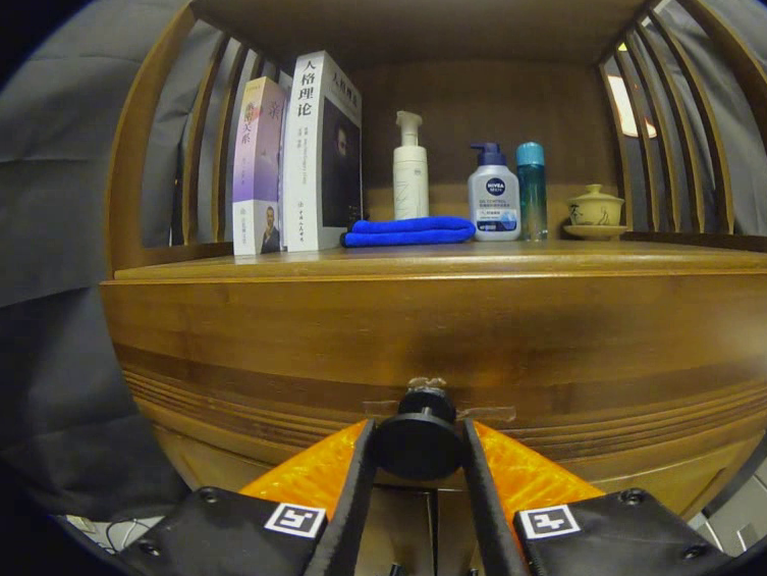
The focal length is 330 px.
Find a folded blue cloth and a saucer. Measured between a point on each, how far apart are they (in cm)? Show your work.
Folded blue cloth: pixel (411, 230), depth ≈ 33.7 cm
Saucer: pixel (596, 232), depth ≈ 38.1 cm
Difference across the image ≈ 23.1 cm
Depth difference = 38.1 − 33.7 = 4.4 cm
Total distance = √(difference across the image² + depth difference²) = √(23.1² + 4.4²) = 23.5 cm
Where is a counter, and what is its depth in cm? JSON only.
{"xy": [462, 261], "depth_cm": 14.7}
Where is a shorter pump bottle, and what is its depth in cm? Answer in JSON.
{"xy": [493, 194], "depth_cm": 37.1}
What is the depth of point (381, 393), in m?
0.158
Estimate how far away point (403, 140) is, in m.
0.385
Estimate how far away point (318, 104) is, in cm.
27.4
